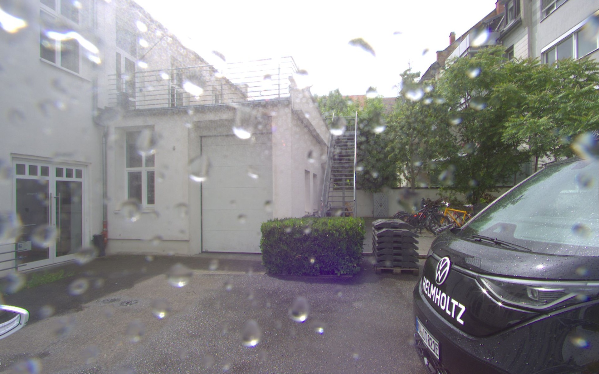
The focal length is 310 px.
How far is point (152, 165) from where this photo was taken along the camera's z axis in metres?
10.6

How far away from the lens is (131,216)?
8.91 meters

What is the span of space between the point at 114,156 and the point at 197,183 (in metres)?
2.58

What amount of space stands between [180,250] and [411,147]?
1038 centimetres

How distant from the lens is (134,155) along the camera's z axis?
387 inches

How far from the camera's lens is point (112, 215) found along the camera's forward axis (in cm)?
904

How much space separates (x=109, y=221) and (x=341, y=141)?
1305 cm

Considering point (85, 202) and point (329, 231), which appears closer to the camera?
point (329, 231)

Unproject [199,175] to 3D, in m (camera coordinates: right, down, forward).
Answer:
(-3.00, -0.51, 9.11)

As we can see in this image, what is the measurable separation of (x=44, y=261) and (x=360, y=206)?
15.0m

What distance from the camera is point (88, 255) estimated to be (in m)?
8.69

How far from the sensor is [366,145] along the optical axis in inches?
727

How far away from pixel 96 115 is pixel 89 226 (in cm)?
306

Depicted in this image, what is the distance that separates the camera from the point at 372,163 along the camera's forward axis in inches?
702

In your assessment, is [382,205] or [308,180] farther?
[382,205]

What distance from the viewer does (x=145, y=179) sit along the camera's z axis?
30.4 feet

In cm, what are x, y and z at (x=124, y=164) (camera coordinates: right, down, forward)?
(-535, -83, 937)

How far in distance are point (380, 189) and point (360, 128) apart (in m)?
3.91

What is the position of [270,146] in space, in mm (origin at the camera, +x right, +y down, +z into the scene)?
(-855, -1267, 8821)

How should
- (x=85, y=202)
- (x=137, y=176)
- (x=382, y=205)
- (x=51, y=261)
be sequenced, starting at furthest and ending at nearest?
(x=382, y=205), (x=137, y=176), (x=85, y=202), (x=51, y=261)

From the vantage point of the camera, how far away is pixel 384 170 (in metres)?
18.1

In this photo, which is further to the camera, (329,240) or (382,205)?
(382,205)

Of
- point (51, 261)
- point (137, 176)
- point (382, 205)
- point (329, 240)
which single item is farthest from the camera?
point (382, 205)
